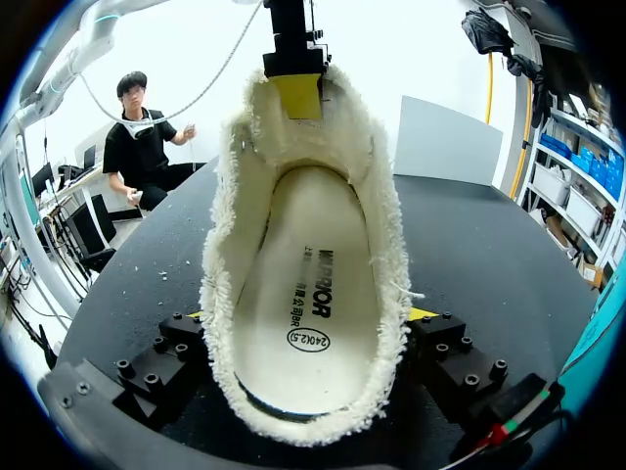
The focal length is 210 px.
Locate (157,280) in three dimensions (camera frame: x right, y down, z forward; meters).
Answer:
(-0.126, 0.039, 0.129)

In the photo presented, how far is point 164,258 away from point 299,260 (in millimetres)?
132

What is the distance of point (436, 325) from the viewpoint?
0.215 ft

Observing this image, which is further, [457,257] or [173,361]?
[457,257]

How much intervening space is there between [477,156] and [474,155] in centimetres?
1.1

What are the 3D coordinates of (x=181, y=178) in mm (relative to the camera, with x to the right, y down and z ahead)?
(-838, -341, 1081)

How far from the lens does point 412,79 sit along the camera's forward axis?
104.9 cm

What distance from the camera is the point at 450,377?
1.63 inches

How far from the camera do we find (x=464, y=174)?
0.333 meters

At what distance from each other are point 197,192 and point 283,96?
0.779ft

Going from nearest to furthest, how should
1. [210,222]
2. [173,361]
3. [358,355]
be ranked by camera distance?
[173,361] → [358,355] → [210,222]

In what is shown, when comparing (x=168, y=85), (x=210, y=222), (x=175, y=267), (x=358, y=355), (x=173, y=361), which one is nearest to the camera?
(x=173, y=361)

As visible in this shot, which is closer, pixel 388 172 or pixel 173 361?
pixel 173 361

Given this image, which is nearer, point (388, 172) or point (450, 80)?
point (388, 172)

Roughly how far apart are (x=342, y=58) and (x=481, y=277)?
1429 millimetres

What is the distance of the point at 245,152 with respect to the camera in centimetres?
9.4

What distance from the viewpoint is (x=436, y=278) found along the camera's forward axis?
0.140m

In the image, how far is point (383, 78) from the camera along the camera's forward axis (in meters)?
1.052

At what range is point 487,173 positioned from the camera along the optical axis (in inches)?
13.08

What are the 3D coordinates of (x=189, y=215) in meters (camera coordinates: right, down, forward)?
(-0.146, -0.020, 0.210)

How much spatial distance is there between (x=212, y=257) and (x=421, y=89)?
166.9cm

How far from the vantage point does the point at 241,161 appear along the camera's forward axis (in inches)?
3.56

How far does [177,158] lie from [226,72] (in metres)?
0.719
